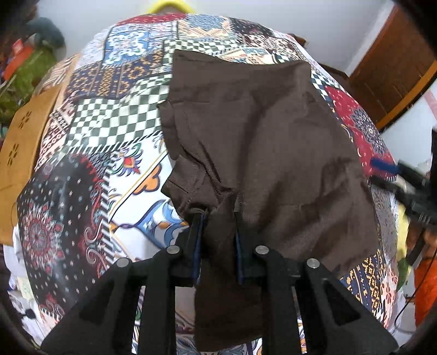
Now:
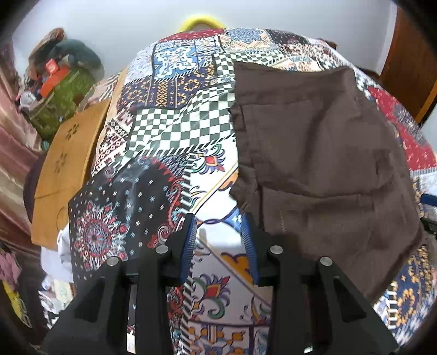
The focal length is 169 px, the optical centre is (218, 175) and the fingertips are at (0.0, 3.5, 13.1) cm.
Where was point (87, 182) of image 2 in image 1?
[30, 180]
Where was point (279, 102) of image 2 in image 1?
[217, 97]
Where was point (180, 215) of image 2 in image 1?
[100, 217]
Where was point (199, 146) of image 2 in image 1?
[123, 144]
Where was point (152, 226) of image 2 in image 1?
[80, 226]
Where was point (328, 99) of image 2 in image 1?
[273, 96]
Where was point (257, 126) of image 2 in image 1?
[188, 122]
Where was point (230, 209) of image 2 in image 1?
[142, 214]
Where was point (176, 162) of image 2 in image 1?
[102, 160]
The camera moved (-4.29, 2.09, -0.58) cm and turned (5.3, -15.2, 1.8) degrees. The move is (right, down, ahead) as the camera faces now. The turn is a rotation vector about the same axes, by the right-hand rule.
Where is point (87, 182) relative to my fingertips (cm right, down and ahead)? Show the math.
Match in image 1: (30, 180)
Lens distortion: too large to triangulate
Depth by eye ≈ 21.9 cm
Right of the camera ≈ -22.0 cm
Down from the camera ≈ 1.2 cm
From the fingertips = (right, down, depth) - fingertips = (-22.0, 1.2, 21.9) - (0.0, 3.5, 13.1) = (-22.0, -2.3, 8.8) cm
Between the fingers? no
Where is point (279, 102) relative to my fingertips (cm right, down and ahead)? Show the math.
Match in image 1: (217, 97)
Lens distortion: too large to triangulate
Depth by eye ≈ 19.8 cm
Right of the camera ≈ 8.0 cm
Down from the camera ≈ -9.7 cm
From the fingertips = (right, down, depth) - fingertips = (8.0, -9.7, 19.8) - (0.0, 3.5, 13.1) = (8.0, -13.2, 6.7) cm
Between the fingers? no
